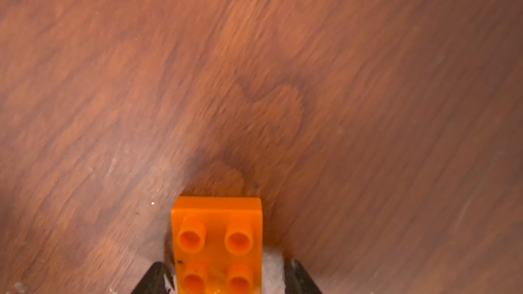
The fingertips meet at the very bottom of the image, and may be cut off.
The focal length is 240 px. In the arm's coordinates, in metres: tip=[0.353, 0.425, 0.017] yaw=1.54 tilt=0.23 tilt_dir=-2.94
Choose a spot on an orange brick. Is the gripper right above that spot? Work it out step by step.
Orange brick: pixel (217, 215)
Where the gripper would land: (230, 277)
Gap right in the image ≈ -0.004 m
Gap up in the image ≈ 0.030 m
Image right, in the arm's axes = (cos(yaw), sin(yaw)) = (cos(1.54), sin(1.54)) = (0.031, 1.000)
Image up, in the arm's axes = (-sin(yaw), cos(yaw)) = (-1.000, 0.031)
Move = gap right · image right + gap up · image up = -0.004 · (0.031, 1.000) + 0.030 · (-1.000, 0.031) = (-0.030, -0.003) m
Goal = tip + move = (0.353, 0.425) + (-0.030, -0.003) = (0.323, 0.422) m
Length of the move = √((-0.030)² + (-0.003)²) = 0.030 m
Lined up (within 0.02 m)? 0.030 ≥ 0.02, so no
